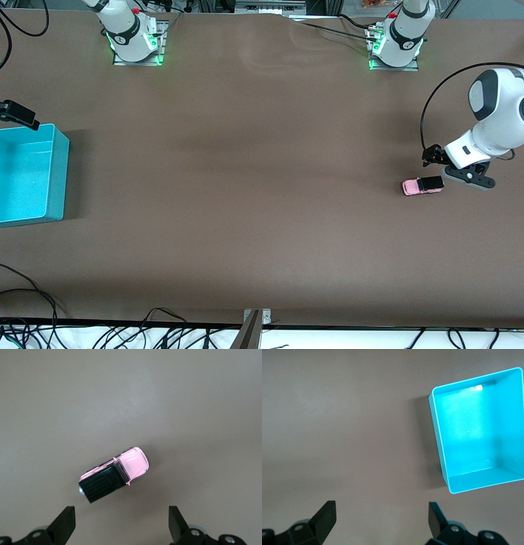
[request] For a straight-on approach to the turquoise bin located at x=437, y=436, what lateral and vertical repositioning does the gripper need first (inches)? Use signs: + is right and down.
[reply] 6.0, -2.1
